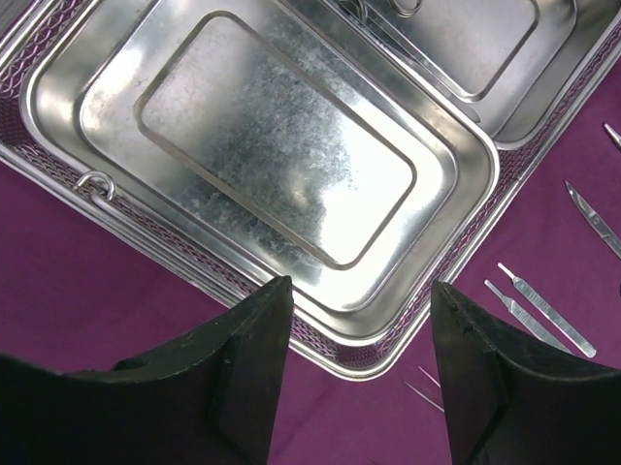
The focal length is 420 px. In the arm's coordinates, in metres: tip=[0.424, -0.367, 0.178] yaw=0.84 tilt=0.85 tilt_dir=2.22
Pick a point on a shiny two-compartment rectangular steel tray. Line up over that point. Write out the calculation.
Shiny two-compartment rectangular steel tray: pixel (253, 131)
Where the gripper would land: (317, 252)
Error right in the image ≈ -0.042 m
Error up in the image ≈ 0.080 m
Image right, in the arm's axes = (cos(yaw), sin(yaw)) = (cos(0.84), sin(0.84)) = (0.667, 0.745)
Image up, in the arm's axes = (-sin(yaw), cos(yaw)) = (-0.745, 0.667)
Move = error right × image right + error up × image up = -0.042 × (0.667, 0.745) + 0.080 × (-0.745, 0.667) = (-0.088, 0.022) m
New position = tip + move = (0.424, -0.367) + (-0.088, 0.022) = (0.336, -0.345) m
Length of the move = √((-0.088)² + 0.022²) = 0.091 m
Already lined up (within 0.02 m)? 0.091 ≥ 0.02, so no
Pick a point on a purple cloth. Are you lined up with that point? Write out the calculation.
Purple cloth: pixel (68, 302)
Where the gripper would land: (317, 252)
Error right in the image ≈ -0.160 m
Error up in the image ≈ -0.030 m
Image right, in the arm's axes = (cos(yaw), sin(yaw)) = (cos(0.84), sin(0.84)) = (0.667, 0.745)
Image up, in the arm's axes = (-sin(yaw), cos(yaw)) = (-0.745, 0.667)
Move = error right × image right + error up × image up = -0.160 × (0.667, 0.745) + (-0.030) × (-0.745, 0.667) = (-0.084, -0.139) m
New position = tip + move = (0.424, -0.367) + (-0.084, -0.139) = (0.340, -0.506) m
Length of the move = √((-0.084)² + (-0.139)²) = 0.162 m
Lined up (within 0.02 m)? 0.162 ≥ 0.02, so no
